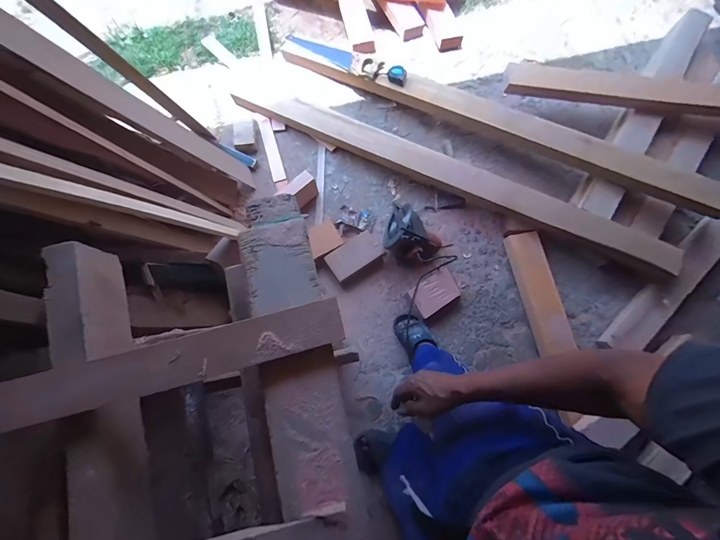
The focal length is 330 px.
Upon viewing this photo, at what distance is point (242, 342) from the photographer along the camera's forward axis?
0.561 m

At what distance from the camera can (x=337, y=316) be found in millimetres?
592

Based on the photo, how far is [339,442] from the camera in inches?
22.48

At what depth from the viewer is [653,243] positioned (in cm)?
125.0

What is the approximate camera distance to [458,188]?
1.395m

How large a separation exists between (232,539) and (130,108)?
1079 mm

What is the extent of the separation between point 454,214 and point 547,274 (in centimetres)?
44.3

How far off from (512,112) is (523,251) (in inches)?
25.37

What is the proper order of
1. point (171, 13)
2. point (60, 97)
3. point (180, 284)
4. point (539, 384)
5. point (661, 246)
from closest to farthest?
1. point (539, 384)
2. point (60, 97)
3. point (180, 284)
4. point (661, 246)
5. point (171, 13)

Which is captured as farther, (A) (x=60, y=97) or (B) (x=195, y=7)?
(B) (x=195, y=7)

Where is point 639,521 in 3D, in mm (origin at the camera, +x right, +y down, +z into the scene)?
(185, 167, 216)

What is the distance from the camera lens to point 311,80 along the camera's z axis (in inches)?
59.90

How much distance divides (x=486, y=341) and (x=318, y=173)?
3.280ft

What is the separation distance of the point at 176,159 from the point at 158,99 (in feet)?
0.998

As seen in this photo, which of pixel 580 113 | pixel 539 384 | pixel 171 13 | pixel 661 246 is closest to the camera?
pixel 539 384

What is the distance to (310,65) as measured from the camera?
1543mm

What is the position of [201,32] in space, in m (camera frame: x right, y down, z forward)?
(-0.842, -1.261, 1.730)

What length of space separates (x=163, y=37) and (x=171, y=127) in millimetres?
1071

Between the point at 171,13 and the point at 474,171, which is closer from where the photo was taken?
the point at 474,171

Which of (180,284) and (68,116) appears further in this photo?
(180,284)

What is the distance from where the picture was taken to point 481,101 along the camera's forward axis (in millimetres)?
1446

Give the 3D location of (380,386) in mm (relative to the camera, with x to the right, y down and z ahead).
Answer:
(78, 446, 1241)

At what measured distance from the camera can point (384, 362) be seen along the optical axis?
1.273 m
